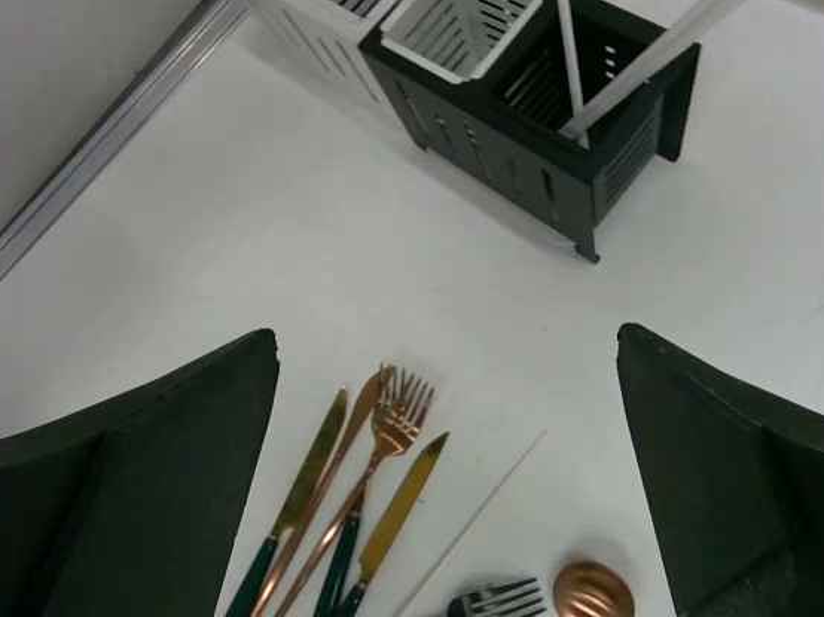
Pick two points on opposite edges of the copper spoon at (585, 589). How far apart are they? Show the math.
Real size ~ 4.4 cm
Opposite edges: (554, 589), (628, 589)
Size in the image = 628 - 554 = 74 px
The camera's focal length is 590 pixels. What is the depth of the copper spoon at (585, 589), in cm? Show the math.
Distance = focal length * real size / size in the image = 590 * 4.4 / 74 = 35.1 cm
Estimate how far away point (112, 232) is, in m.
0.556
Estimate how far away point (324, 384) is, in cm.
45.2
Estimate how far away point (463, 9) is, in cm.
43.3
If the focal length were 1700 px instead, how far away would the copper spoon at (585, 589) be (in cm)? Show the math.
Distance = focal length * real size / size in the image = 1700 * 4.4 / 74 = 101.1 cm
